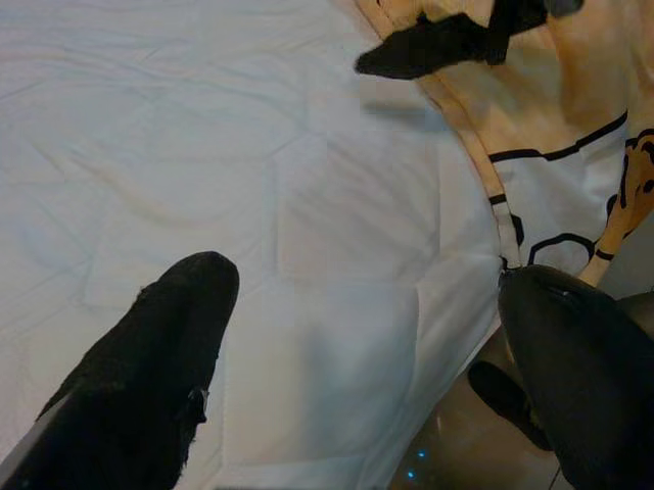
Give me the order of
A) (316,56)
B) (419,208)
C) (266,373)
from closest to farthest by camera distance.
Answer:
(266,373), (419,208), (316,56)

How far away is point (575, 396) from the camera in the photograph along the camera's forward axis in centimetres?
7.4

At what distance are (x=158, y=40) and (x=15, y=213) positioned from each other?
18.5 centimetres

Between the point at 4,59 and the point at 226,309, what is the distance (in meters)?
0.402

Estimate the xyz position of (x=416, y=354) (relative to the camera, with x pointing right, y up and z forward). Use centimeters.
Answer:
(5.4, -7.0, 27.0)

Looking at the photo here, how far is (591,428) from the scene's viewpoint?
70 millimetres

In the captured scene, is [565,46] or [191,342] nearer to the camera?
[191,342]

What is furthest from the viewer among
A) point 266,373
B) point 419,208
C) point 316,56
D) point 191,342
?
point 316,56

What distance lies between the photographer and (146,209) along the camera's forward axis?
275mm

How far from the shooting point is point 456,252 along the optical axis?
0.289 m

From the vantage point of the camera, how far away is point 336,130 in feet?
0.976

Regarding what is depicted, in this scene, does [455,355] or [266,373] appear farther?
[455,355]

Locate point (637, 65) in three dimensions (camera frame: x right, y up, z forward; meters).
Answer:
(0.237, 0.142, 0.324)

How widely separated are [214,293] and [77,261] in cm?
21.9

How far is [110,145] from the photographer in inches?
11.91

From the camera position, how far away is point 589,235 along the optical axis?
34.8 cm

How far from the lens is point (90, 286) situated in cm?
25.1

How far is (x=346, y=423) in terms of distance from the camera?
244mm

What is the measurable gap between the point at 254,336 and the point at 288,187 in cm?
10.1

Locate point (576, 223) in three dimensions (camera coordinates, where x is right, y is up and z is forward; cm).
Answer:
(19.8, 1.9, 33.6)

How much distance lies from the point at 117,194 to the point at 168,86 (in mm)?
104
